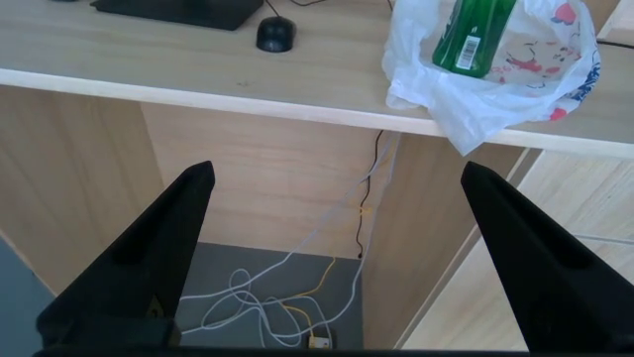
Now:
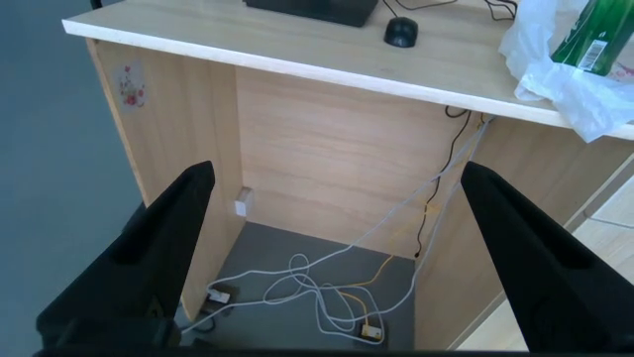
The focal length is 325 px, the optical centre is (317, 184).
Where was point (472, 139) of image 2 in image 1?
[392, 137]
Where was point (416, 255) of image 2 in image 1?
[359, 255]
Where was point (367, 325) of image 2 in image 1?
[313, 337]
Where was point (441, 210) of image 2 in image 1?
[376, 210]
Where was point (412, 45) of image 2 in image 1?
[288, 48]
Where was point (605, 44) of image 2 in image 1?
[479, 40]
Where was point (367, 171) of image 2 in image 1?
[296, 177]
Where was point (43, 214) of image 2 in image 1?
out of view
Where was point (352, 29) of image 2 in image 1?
[223, 33]
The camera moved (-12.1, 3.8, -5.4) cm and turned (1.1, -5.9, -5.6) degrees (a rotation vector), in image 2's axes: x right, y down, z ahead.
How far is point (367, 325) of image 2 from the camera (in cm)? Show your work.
Same point in image 1: (313, 337)
Lens distortion: small
Without the rotation = (313, 337) rotated by (-1.1, 5.9, 5.6) degrees = (331, 345)
Shift in x = 331 - 367 = -36 px
Pixels from centre = 331 - 317 = 14 px
Depth = (focal length × move right - pixels from centre × move ahead) / shift = (325 × (-12.1) - 14 × (-5.4)) / (-36) = (-3932.5 - (-75.6)) / (-36) = -3856.9 / (-36) = 107.1 cm
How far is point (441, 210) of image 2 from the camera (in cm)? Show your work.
Same point in image 1: (376, 210)
Lens distortion: small
Without the rotation = (376, 210) rotated by (-1.1, 5.9, 5.6) degrees = (408, 224)
Shift in x = 408 - 441 = -33 px
Pixels from centre = 408 - 317 = 91 px
Depth = (focal length × move right - pixels from centre × move ahead) / shift = (325 × (-12.1) - 91 × (-5.4)) / (-33) = (-3932.5 - (-491.4)) / (-33) = -3441.1 / (-33) = 104.3 cm
